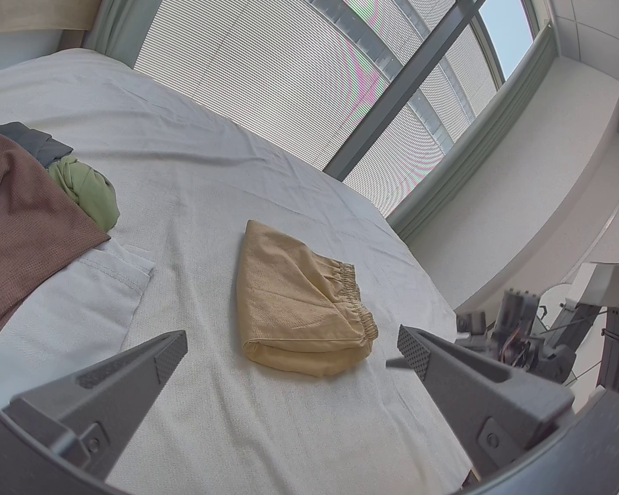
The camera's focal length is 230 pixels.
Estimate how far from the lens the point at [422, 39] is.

1.04 metres

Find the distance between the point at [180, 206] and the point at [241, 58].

0.99 metres

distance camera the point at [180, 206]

0.36 metres

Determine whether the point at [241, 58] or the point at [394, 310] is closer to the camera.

The point at [394, 310]

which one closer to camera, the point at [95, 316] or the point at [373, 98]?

The point at [95, 316]

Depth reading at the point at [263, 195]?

0.59 metres

